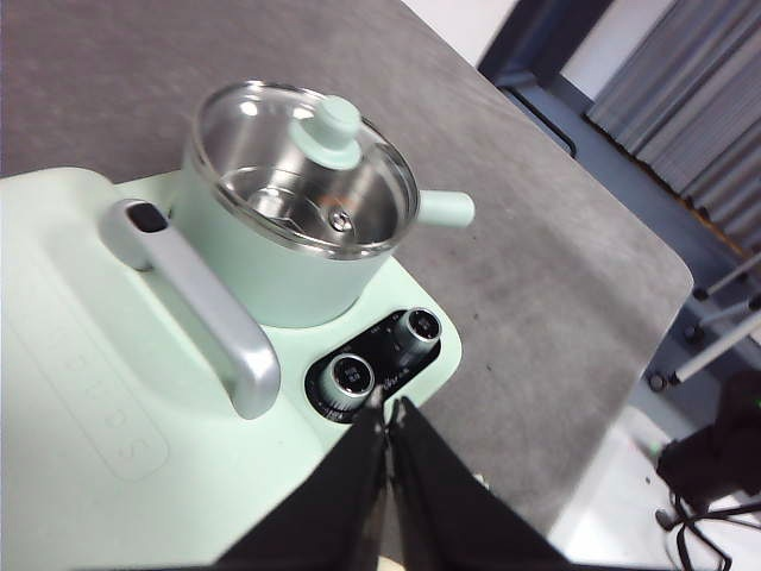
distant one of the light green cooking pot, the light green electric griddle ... The light green cooking pot.
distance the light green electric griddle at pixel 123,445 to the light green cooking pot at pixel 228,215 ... 0.13 meters.
